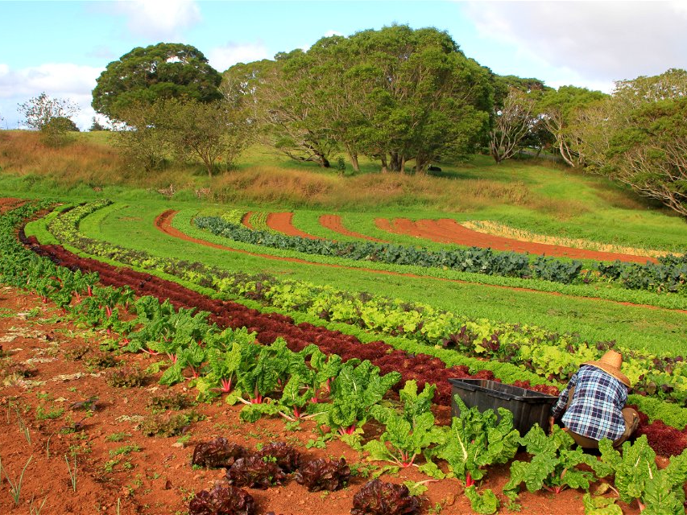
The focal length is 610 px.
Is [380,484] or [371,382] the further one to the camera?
[371,382]

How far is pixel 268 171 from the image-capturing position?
136 feet

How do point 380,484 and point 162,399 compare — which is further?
point 162,399

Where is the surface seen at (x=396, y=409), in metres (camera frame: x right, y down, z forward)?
(0.59, 1.69, 6.76)

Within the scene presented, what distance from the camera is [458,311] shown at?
37.3 feet

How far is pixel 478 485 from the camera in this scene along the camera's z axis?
5.21 metres

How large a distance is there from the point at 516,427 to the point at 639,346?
16.2 ft

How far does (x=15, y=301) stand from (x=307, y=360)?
6.83m

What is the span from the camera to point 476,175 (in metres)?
57.0

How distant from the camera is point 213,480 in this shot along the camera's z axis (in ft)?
17.2

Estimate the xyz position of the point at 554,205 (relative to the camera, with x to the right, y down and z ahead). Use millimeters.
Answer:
(13407, -3301, 38695)

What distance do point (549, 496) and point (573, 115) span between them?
56.0m

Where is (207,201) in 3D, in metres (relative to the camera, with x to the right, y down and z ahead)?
(-8.50, -3.50, 38.29)

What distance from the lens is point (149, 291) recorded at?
489 inches

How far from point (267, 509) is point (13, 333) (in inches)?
257

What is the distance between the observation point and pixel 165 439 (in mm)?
5985

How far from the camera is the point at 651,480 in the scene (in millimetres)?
4420

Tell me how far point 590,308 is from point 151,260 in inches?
425

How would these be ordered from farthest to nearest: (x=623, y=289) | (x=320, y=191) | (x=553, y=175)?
(x=553, y=175) > (x=320, y=191) > (x=623, y=289)

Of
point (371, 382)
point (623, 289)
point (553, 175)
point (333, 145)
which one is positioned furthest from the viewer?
point (553, 175)

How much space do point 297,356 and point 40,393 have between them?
2979mm

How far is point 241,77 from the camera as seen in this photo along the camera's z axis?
71.3 metres

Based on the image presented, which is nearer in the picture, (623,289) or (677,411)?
(677,411)
